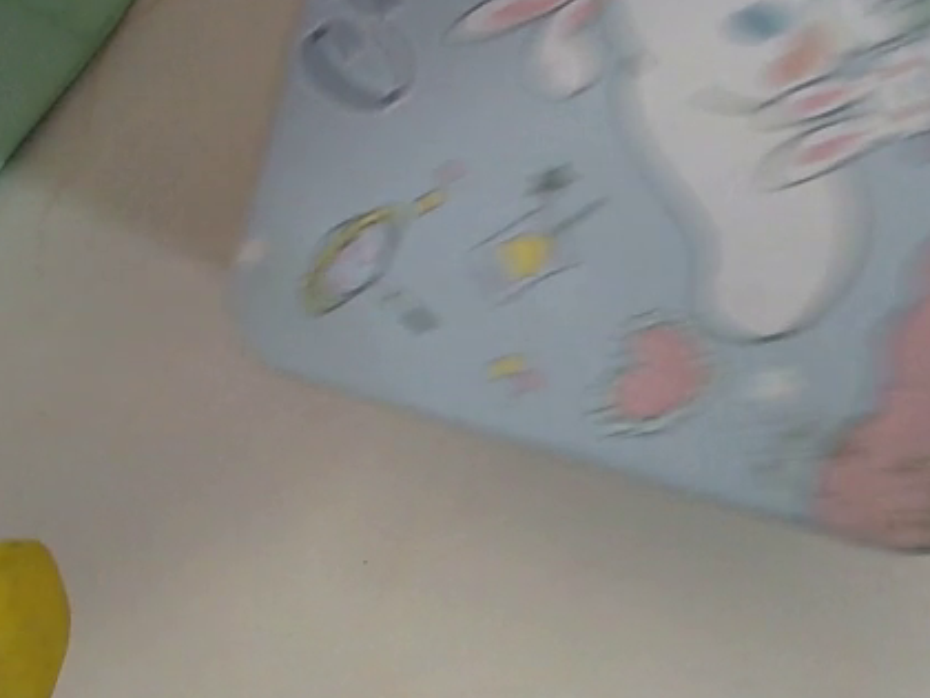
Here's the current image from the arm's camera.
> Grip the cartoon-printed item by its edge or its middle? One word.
Edge
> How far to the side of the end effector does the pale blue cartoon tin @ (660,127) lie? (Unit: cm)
2.6 cm to the right
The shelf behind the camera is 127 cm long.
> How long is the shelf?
127 cm
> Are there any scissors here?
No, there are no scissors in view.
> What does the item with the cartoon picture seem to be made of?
Perhaps metal or plastic
